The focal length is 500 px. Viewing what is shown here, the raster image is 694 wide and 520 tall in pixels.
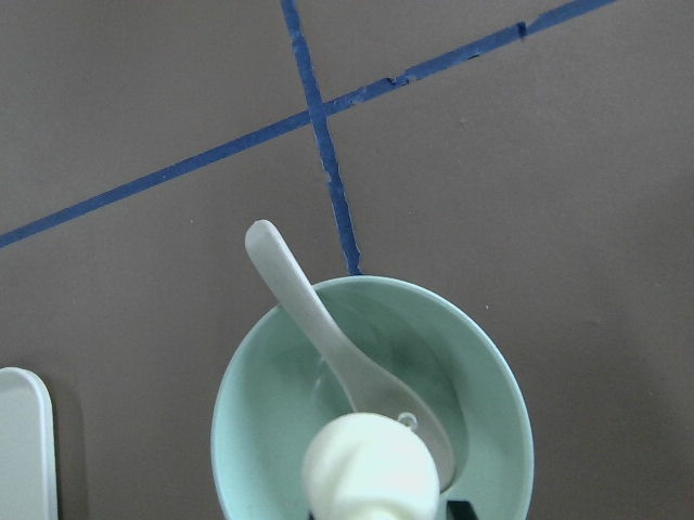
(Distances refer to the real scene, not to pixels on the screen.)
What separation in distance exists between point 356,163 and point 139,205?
155mm

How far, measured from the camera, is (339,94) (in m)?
0.310

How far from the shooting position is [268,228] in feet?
0.740

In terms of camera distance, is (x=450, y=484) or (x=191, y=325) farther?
(x=191, y=325)

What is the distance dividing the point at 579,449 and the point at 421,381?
0.078 meters

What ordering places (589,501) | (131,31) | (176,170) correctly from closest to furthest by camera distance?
(589,501)
(176,170)
(131,31)

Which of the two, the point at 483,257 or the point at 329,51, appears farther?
the point at 329,51

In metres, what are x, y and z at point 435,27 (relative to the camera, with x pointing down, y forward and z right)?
(-0.138, 0.299, 0.052)

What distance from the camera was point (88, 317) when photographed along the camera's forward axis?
33.6cm

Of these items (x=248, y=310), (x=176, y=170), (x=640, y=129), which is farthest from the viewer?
(x=176, y=170)

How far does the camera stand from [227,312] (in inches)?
11.96

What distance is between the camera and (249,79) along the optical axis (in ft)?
1.096

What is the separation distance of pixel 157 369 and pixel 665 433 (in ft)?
0.898

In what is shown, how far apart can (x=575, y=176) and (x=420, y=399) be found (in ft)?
0.453

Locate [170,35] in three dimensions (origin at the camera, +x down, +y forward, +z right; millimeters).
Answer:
(-163, 365, -129)

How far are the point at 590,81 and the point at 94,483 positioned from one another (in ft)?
1.209

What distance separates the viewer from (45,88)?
39.6 cm

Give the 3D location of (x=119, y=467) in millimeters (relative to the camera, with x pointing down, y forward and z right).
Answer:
(127, 304, -139)

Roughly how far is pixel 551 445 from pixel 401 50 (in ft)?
0.765

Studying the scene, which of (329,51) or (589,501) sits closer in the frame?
(589,501)

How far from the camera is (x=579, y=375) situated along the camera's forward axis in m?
0.238

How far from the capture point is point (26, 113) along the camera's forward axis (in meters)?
0.397

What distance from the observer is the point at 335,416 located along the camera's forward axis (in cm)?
25.4
